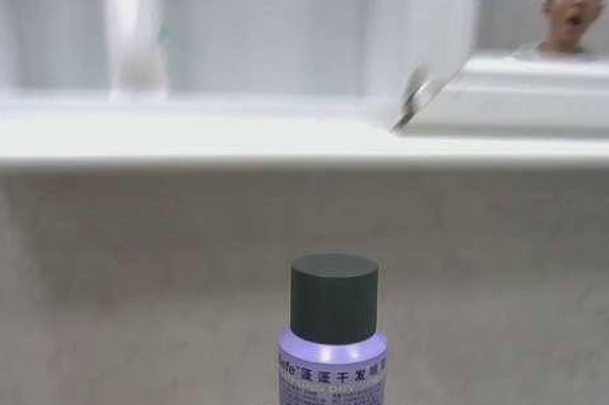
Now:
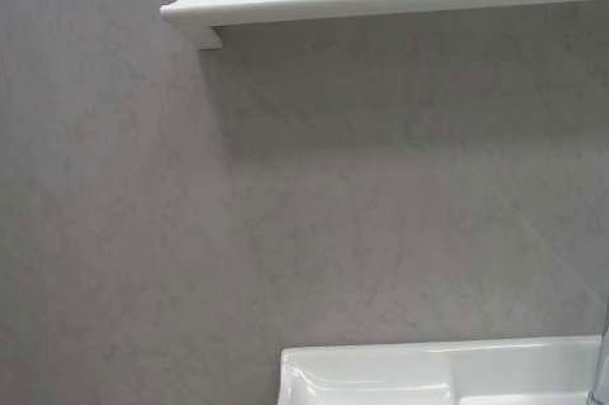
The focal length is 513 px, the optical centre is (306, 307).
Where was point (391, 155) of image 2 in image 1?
[270, 299]
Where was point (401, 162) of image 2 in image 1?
[281, 306]
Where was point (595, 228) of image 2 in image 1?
[491, 369]
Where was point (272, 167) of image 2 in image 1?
[113, 314]
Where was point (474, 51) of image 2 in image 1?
[370, 180]
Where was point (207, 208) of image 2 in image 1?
[22, 367]
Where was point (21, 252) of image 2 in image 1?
out of view
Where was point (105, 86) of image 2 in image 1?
out of view
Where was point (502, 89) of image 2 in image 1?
[400, 225]
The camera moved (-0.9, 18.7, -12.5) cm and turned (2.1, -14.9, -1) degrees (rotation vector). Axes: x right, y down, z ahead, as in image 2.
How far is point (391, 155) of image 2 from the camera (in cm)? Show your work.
Same point in image 1: (270, 299)
Lens distortion: small
Corrected for the turn = (270, 299) rotated by (-2.1, 14.9, 1) degrees = (405, 318)
Parallax in y = 318 - 155 = 163 px
Pixels from centre = 318 - 307 = 11 px
Depth = (focal length * move down - pixels from centre * move ahead) / parallax = (513 * 18.7 - 11 * (-12.5)) / 163 = (9593.1 - (-137.5)) / 163 = 9730.6 / 163 = 59.7 cm
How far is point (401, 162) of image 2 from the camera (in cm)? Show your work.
Same point in image 1: (281, 306)
Lens distortion: small
Corrected for the turn = (281, 306) rotated by (-2.1, 14.9, 1) degrees = (416, 326)
Parallax in y = 326 - 162 = 164 px
Pixels from centre = 326 - 307 = 19 px
Depth = (focal length * move down - pixels from centre * move ahead) / parallax = (513 * 18.7 - 19 * (-12.5)) / 164 = (9593.1 - (-237.5)) / 164 = 9830.6 / 164 = 59.9 cm
